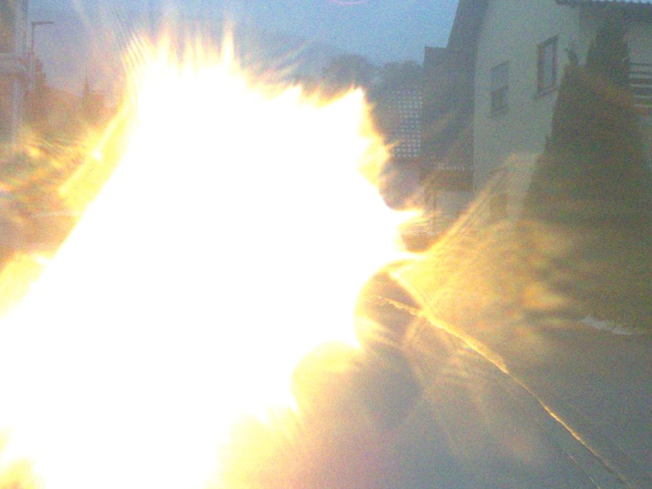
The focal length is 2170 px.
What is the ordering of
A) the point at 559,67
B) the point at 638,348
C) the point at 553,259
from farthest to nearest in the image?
the point at 559,67
the point at 553,259
the point at 638,348

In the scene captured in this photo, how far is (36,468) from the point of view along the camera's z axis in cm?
1310

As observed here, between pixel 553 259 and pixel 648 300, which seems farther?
pixel 553 259

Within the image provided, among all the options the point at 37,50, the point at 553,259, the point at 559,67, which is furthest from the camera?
the point at 37,50

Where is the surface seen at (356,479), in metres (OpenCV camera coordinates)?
(0.18, 1.33, 12.36)

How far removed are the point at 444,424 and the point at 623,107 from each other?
97.8ft

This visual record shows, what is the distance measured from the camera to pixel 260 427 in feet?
50.0

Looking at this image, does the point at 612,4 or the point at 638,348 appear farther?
the point at 612,4

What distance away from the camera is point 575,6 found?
52914mm

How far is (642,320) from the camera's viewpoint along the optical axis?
27018 millimetres

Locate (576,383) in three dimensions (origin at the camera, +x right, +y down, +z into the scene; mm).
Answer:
(2166, 1195, 18691)

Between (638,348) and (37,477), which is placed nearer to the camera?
(37,477)

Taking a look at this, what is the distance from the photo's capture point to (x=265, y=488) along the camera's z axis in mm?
12183

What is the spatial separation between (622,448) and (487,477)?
1.63 metres

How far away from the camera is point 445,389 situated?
60.6 feet

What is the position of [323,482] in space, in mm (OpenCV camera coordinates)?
(-16, 1363, 12490)

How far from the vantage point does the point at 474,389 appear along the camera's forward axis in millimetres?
18530

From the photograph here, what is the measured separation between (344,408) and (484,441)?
2630 millimetres

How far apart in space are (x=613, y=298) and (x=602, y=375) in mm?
9750

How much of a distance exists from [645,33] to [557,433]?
37147 millimetres

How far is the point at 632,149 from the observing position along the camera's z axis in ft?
146

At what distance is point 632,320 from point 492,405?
11098 mm

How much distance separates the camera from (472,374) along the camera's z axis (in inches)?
779
